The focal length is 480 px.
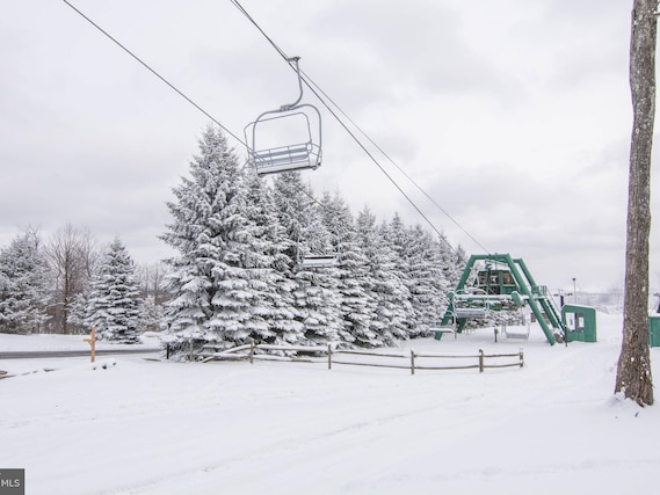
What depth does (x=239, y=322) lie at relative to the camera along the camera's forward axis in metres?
20.0

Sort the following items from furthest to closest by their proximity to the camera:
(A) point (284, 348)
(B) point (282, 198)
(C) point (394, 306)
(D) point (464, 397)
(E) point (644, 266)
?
(C) point (394, 306) > (B) point (282, 198) > (A) point (284, 348) > (D) point (464, 397) > (E) point (644, 266)

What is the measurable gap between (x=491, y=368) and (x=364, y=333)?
11.9m

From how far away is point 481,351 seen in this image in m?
17.8

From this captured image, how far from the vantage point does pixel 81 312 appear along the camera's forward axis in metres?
45.4

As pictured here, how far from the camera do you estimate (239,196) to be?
20.8m

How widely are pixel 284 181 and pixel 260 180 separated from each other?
2.52 metres

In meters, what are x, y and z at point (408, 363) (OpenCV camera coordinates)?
(3.66, 5.38, 22.36)

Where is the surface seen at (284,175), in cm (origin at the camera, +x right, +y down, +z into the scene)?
(-249, -396, 2625)

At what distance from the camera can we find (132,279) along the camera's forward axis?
33.7 m

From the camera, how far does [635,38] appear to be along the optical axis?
925 cm

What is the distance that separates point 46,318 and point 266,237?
2200 cm

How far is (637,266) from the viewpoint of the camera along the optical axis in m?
9.07

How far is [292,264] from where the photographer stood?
25.3 meters

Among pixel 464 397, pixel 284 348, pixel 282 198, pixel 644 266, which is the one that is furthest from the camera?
pixel 282 198

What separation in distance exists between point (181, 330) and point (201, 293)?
1793 mm

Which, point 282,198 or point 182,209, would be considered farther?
point 282,198

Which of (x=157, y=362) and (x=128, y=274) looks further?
(x=128, y=274)

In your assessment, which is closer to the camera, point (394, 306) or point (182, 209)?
point (182, 209)

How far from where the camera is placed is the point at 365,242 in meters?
33.5

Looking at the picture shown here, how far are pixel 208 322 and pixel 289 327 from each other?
409cm

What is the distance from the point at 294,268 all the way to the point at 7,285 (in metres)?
20.1

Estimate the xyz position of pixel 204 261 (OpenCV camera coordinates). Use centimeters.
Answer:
(-523, 58, 1980)
